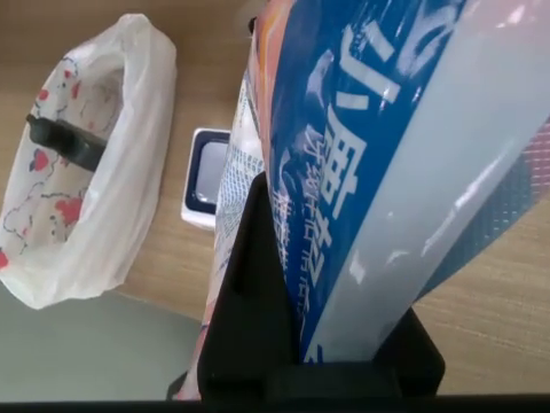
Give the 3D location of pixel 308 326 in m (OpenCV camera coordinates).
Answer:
(0.006, 0.021, 0.067)

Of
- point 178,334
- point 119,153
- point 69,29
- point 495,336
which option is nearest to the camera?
point 495,336

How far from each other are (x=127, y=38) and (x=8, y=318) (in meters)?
1.463

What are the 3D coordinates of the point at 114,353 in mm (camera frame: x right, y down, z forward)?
(-550, 504, 1255)

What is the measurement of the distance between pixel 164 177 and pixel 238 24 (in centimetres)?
23.3

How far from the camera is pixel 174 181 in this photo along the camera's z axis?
1.602 ft

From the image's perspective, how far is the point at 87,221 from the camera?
41.7cm

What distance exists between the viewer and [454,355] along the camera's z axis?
1.135 feet

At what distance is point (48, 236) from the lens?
502 mm

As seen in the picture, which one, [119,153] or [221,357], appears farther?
[119,153]

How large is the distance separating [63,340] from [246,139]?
4.965ft

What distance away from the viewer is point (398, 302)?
6.1 cm

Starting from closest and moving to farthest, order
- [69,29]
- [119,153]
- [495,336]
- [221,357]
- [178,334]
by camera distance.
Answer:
[221,357] → [495,336] → [119,153] → [69,29] → [178,334]

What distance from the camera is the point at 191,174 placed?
16.15 inches

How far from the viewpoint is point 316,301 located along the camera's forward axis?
0.064 m

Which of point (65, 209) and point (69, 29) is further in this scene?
point (69, 29)

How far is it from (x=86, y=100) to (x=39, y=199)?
0.148m

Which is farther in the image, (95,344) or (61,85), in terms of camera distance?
(95,344)

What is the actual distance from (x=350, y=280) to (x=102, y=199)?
420 mm

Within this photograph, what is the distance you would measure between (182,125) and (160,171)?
2.82 inches

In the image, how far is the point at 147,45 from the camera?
1.414 feet

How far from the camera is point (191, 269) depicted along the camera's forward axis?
451 mm

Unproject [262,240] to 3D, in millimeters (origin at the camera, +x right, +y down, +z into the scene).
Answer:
(-3, 8, 87)
